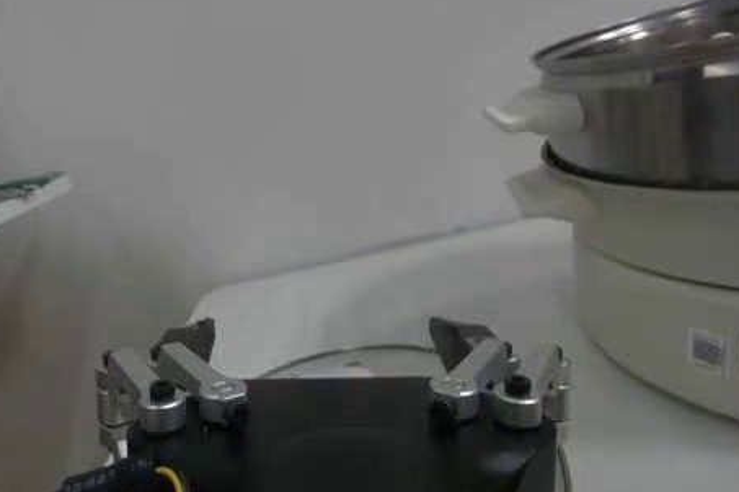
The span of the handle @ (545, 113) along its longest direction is 63mm.
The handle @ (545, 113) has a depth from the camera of 327mm.
